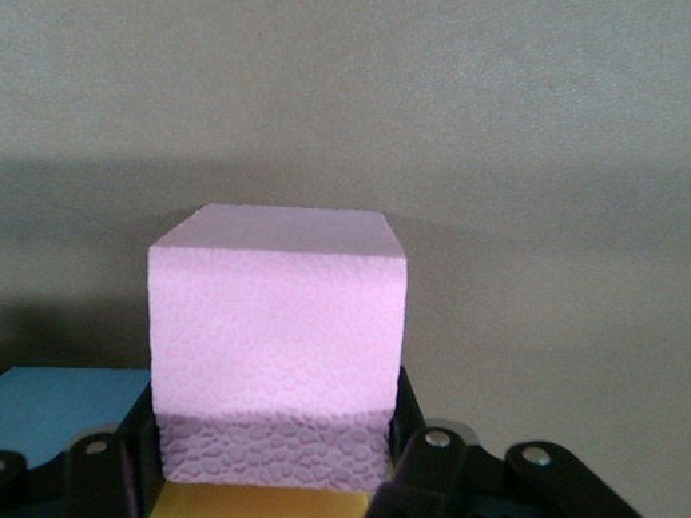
If paint floods the photo upward from the bottom, does the pink block seen at x=278, y=306 stay clear of it longer than the light blue block seen at x=46, y=406? Format: JSON
=> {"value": "yes"}
Hit the light blue block seen at x=46, y=406 sideways toward the nearest side edge of the frame. Which way is that, right or left? Format: JSON
=> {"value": "left"}
To shrink the gap between the pink block seen at x=278, y=306 and the light blue block seen at x=46, y=406, which way in the picture should the pink block seen at x=278, y=306 be slid, right or left? Format: JSON
=> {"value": "left"}
